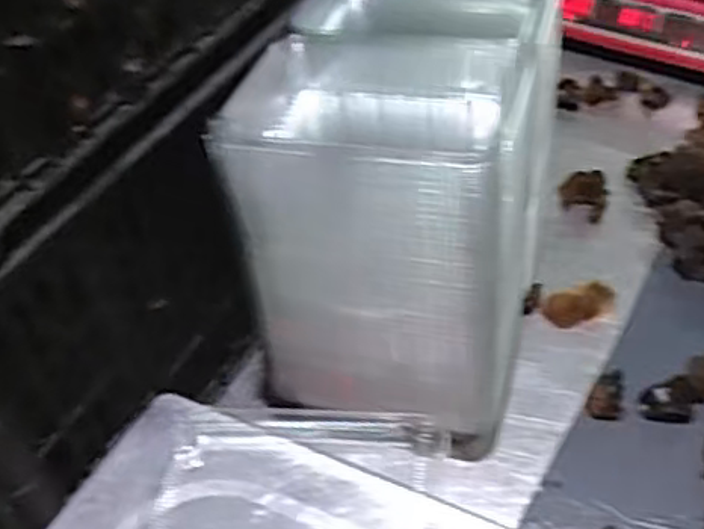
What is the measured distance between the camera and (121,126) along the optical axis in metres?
0.531

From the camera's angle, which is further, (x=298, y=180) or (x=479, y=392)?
(x=479, y=392)

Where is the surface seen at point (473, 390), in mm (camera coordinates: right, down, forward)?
(85, 88, 592)

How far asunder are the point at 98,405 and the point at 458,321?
0.832ft

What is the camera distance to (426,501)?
1.564 ft

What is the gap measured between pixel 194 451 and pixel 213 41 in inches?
10.58

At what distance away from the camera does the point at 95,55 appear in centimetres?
50.9

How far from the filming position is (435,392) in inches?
23.62

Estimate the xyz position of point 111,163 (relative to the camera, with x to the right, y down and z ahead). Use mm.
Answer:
(-143, -60, 525)

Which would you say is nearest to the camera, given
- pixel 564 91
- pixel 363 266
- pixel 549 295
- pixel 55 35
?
pixel 55 35

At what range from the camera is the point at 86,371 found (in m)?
0.578

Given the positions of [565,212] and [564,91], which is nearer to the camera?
[565,212]

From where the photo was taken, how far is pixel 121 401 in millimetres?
621

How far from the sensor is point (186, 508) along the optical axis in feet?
1.618

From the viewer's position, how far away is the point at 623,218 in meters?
0.771

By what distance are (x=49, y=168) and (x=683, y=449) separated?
46.2 centimetres

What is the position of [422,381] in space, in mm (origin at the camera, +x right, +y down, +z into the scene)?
(49, 82, 599)

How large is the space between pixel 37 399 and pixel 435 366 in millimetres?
257

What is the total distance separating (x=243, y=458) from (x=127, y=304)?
0.153 meters

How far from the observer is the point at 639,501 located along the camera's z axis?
1.915 ft

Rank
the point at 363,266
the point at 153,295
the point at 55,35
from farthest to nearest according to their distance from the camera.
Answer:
the point at 153,295
the point at 363,266
the point at 55,35

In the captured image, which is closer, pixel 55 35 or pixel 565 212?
pixel 55 35
